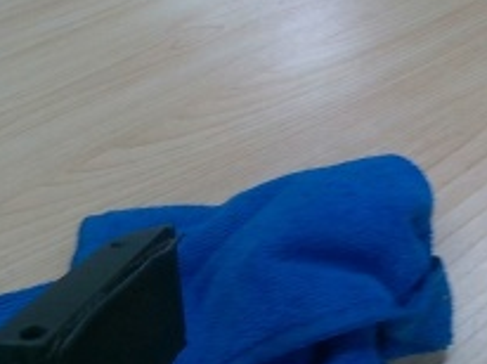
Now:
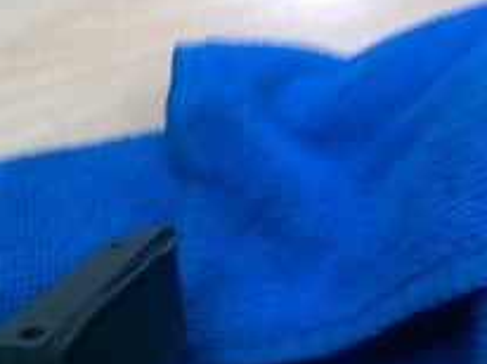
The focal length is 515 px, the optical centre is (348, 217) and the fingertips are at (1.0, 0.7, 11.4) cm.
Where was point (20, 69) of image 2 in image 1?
out of view
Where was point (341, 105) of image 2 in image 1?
[186, 250]
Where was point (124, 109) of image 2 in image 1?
[58, 254]
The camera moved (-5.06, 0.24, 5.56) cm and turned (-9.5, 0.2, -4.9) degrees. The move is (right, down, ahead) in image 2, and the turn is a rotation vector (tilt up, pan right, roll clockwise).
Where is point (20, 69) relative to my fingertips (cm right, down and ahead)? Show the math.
In image 1: out of view, so can't triangulate
Depth: about 14.9 cm
Right of the camera = (x - centre x) * depth / focal length = (20 - 348) * 14.9 / 515 = -9.5 cm
Down from the camera = (y - centre y) * depth / focal length = (69 - 217) * 14.9 / 515 = -4.3 cm
From the fingertips = (right, down, depth) - fingertips = (-9.5, -4.3, 14.9) - (1.0, 0.7, 11.4) = (-10.5, -5.0, 3.5) cm
Is that point where the fingertips would close? no
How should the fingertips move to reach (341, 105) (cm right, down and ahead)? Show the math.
In image 1: (186, 250)
Lens distortion: small
With the camera's turn undone = (186, 250) rotated by (9.5, -0.2, 4.9) degrees = (185, 150)
Parallax in x = 185 - 341 = -156 px
Pixels from centre = 185 - 348 = -163 px
Depth = (focal length * move right - pixels from centre * move ahead) / parallax = (515 * (-5.06) - (-163) * 5.56) / (-156) = (-2605.9 - (-906.28)) / (-156) = -1699.62 / (-156) = 10.9 cm
Right of the camera = (x - centre x) * depth / focal length = (341 - 348) * 10.9 / 515 = -0.1 cm
Down from the camera = (y - centre y) * depth / focal length = (105 - 217) * 10.9 / 515 = -2.4 cm
From the fingertips = (right, down, depth) - fingertips = (-0.1, -2.4, 10.9) - (1.0, 0.7, 11.4) = (-1.1, -3.1, -0.5) cm
Is that point where the fingertips would close? no
